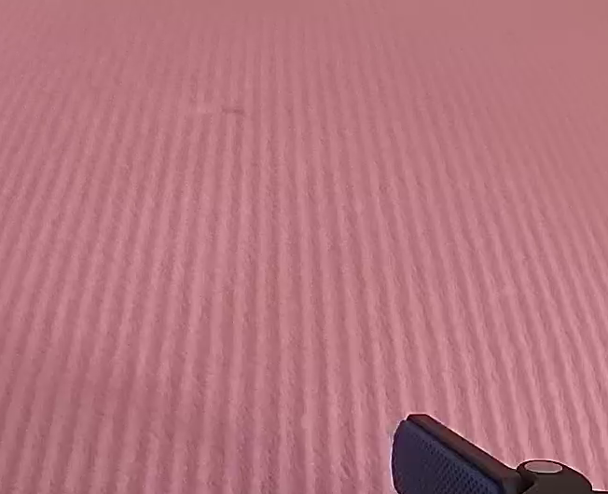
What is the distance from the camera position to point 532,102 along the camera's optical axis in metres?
0.33

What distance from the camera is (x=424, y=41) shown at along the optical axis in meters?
0.35

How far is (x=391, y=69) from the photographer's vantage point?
1.086 ft

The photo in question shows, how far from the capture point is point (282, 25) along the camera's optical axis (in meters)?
0.35

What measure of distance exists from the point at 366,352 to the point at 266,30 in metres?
0.19

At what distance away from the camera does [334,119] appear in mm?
301

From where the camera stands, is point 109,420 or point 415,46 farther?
point 415,46

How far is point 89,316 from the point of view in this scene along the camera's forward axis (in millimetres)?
221

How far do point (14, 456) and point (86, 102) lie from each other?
17.2 centimetres

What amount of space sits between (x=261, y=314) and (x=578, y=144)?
17.7 cm

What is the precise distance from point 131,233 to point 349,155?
95 millimetres

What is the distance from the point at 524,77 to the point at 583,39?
0.232ft

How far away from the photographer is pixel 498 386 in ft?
0.71

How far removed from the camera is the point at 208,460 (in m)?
0.19

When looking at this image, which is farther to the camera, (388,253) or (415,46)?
(415,46)

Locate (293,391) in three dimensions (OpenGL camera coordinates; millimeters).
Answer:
(-3, -43, -209)

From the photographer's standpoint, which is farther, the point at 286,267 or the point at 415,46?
the point at 415,46

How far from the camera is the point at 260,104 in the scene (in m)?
0.30

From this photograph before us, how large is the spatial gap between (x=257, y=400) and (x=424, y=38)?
0.742 feet

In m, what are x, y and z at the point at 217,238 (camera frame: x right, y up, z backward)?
(-0.030, 0.003, -0.250)

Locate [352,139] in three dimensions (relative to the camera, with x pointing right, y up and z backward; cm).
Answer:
(2.1, 4.5, -29.3)
